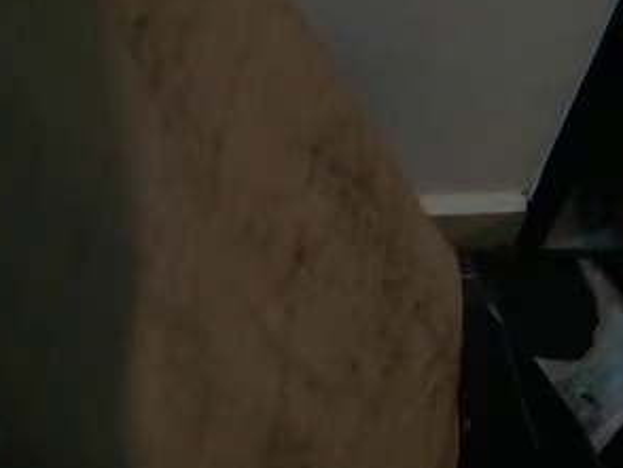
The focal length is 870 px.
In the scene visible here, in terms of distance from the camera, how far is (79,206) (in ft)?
0.23

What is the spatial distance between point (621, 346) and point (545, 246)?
0.13 metres

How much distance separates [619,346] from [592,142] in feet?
0.61

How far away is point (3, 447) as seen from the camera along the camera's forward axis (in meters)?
0.06

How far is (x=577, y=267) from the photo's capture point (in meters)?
0.81

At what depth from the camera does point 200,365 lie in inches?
2.95

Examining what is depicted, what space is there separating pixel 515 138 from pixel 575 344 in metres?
0.20

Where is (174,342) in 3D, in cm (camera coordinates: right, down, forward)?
(-1.2, 0.9, 7.4)

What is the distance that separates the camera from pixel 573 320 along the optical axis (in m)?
0.78

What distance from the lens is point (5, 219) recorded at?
65 mm

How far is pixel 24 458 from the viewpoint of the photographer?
65 mm

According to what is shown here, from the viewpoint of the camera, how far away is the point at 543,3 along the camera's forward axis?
1.869 feet

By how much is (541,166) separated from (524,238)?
0.10 meters

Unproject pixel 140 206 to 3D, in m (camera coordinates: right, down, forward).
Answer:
(-0.014, -0.002, 0.073)

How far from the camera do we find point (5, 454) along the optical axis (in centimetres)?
6.4

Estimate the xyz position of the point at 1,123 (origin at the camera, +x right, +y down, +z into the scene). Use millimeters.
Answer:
(-24, -8, 65)
